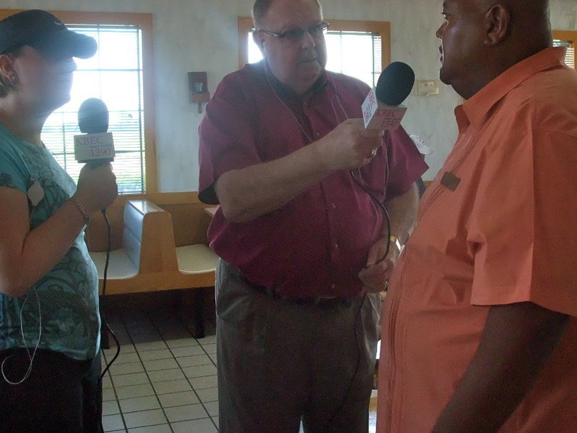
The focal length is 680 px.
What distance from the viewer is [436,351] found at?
3.35 ft

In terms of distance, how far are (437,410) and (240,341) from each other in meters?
0.71

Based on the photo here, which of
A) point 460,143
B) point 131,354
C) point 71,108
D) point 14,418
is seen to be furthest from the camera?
point 71,108

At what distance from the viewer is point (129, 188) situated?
5989mm

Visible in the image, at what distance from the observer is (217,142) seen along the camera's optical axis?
1.58 m

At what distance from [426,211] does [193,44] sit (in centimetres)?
522

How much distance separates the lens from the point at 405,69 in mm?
1181

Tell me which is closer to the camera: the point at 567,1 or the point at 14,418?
the point at 14,418

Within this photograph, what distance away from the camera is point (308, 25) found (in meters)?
1.63

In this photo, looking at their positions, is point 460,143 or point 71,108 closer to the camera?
point 460,143

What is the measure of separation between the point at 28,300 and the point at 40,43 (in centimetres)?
57

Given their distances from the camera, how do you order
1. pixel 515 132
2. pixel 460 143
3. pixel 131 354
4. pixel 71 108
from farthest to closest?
1. pixel 71 108
2. pixel 131 354
3. pixel 460 143
4. pixel 515 132

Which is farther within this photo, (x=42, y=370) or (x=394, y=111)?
(x=42, y=370)

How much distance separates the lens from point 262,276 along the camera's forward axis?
1.62 m

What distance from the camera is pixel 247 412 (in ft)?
5.41

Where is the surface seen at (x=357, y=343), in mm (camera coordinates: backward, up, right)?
(-1708, -316, 174)

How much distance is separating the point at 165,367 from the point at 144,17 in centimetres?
306

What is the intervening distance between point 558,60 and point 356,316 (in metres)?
0.89

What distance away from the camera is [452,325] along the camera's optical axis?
0.99m

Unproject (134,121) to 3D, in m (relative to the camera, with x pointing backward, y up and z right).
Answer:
(-5.95, 0.82, -1.31)

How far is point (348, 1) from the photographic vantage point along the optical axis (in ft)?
20.8

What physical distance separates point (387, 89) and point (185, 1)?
16.8ft

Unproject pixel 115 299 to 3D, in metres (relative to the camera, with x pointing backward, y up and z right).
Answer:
(-5.43, -0.64, -1.33)
